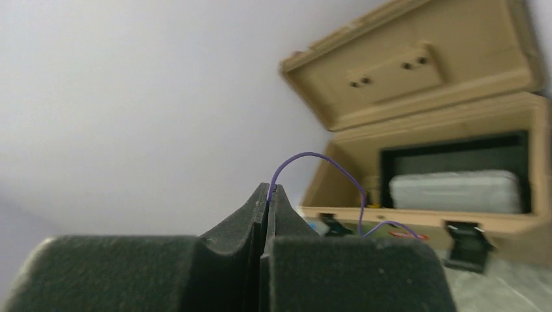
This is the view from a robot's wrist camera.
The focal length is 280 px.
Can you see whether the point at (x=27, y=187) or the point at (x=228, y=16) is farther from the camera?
point at (x=27, y=187)
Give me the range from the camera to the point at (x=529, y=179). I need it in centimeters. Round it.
45
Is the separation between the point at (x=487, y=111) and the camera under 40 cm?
No.
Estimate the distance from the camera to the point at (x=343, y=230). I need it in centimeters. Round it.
60
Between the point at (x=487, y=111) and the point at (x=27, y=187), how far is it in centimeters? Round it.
119
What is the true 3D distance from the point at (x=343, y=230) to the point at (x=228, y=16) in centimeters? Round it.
53
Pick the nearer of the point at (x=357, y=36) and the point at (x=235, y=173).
point at (x=357, y=36)
